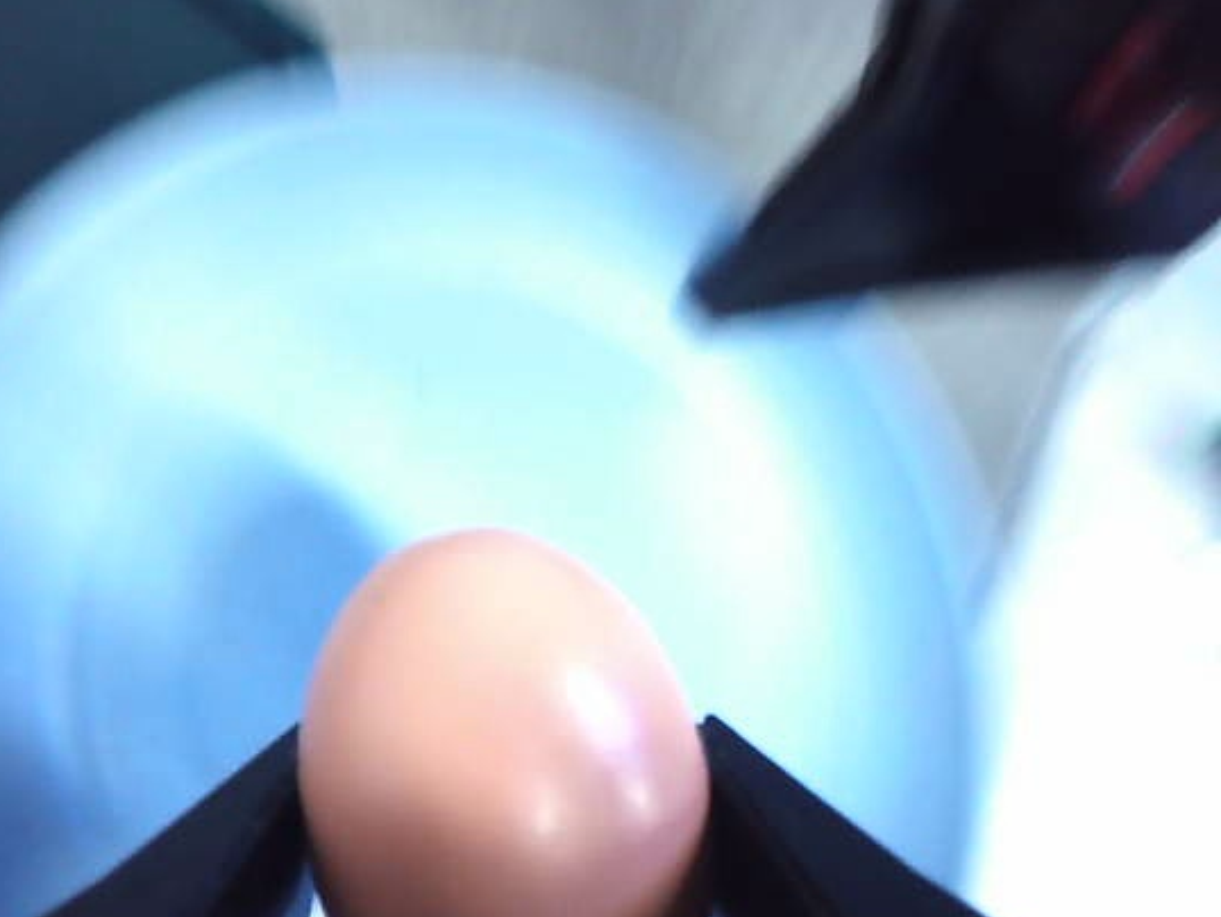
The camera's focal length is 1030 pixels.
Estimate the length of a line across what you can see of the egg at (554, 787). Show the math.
Real size: about 4.0 cm
Endpoints: (302, 787), (709, 787)
Size in pixels = 709 - 302 = 407 px
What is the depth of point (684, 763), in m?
0.10
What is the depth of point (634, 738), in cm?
9.7
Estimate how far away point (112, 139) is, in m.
0.25
